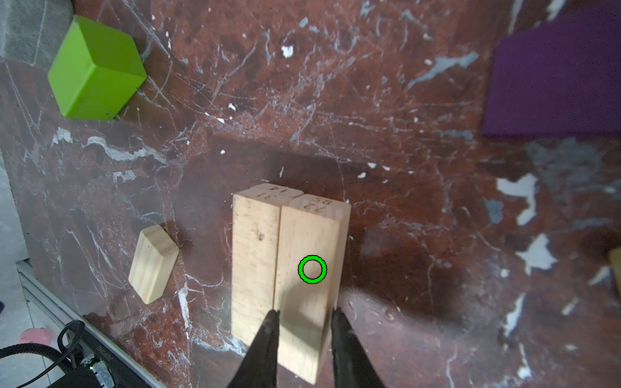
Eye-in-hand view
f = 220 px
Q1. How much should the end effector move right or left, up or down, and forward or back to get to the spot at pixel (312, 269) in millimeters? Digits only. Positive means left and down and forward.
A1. [-5, -24, 4]

